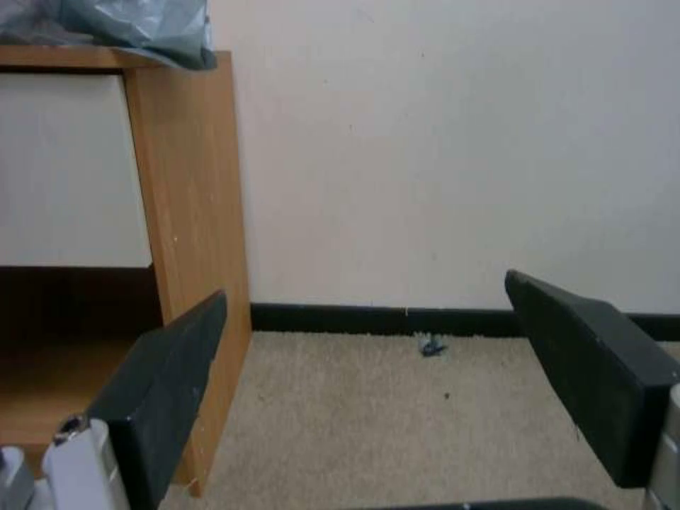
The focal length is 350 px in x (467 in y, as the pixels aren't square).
I'd like to know the distance between the spot at pixel (57, 33) and the spot at pixel (19, 256). (Unit: centimetres)

18.6cm

Judging from the image, how far is the bag at (135, 28) from the spot at pixel (54, 317), in centimetres?

57.2cm

Which is the far one, the spot at pixel (565, 371) or the bag at (135, 28)?

The bag at (135, 28)

In terms of depth, which comes first from the camera: the spot at pixel (19, 256) or the spot at pixel (142, 402)?

The spot at pixel (142, 402)

Tell me which of the spot at pixel (98, 134) and the spot at pixel (54, 317) is more distant from the lens.

The spot at pixel (54, 317)

